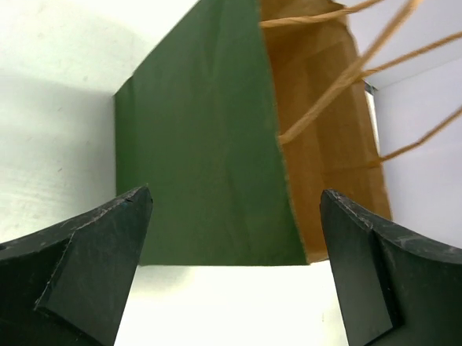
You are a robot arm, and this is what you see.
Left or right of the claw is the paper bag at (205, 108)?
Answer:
left
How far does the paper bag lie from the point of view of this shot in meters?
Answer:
0.224
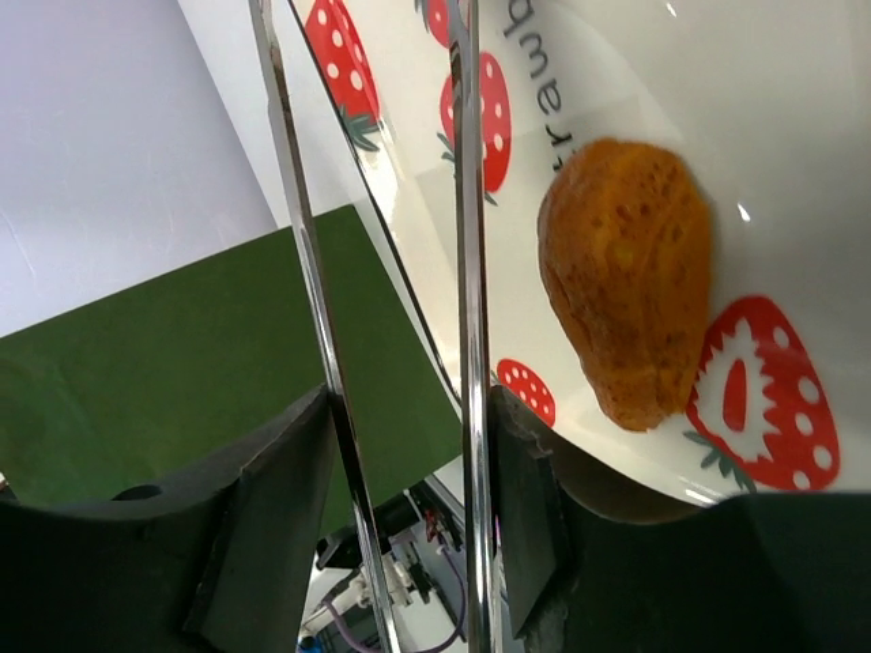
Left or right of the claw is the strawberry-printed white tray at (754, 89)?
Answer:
right
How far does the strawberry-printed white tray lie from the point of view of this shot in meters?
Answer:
0.104
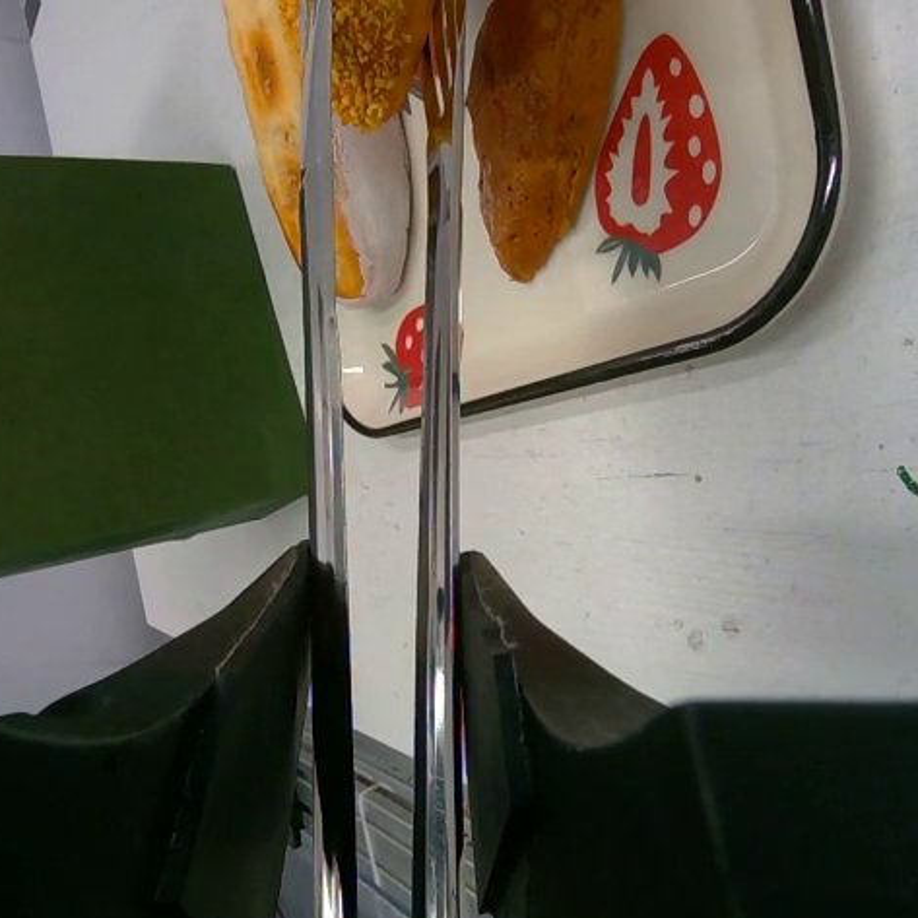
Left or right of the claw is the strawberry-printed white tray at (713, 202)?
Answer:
right
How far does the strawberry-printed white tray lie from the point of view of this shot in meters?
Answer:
0.215
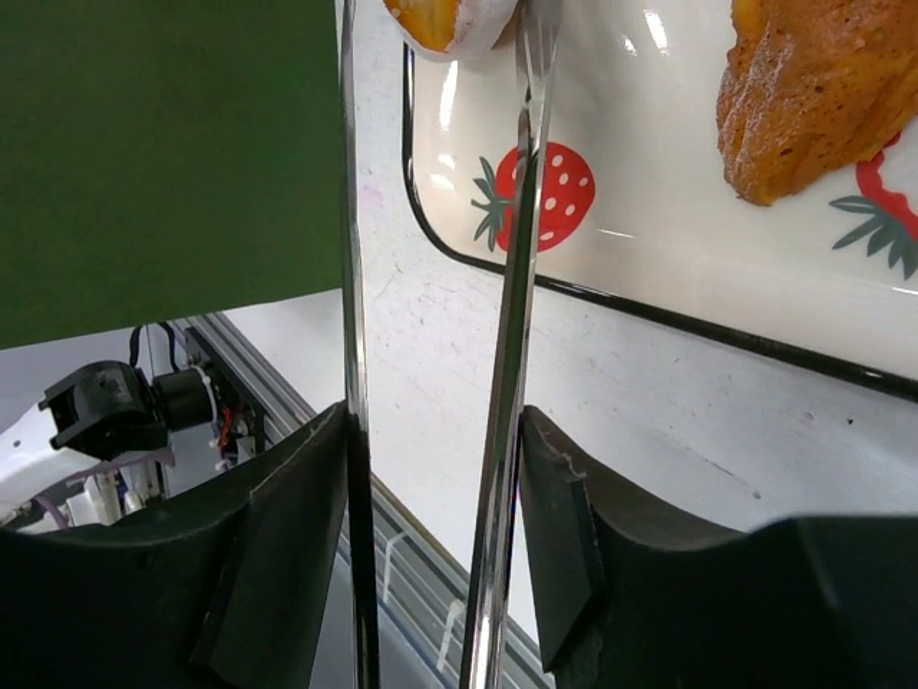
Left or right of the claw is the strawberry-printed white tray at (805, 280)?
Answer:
right
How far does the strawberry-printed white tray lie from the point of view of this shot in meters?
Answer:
0.161
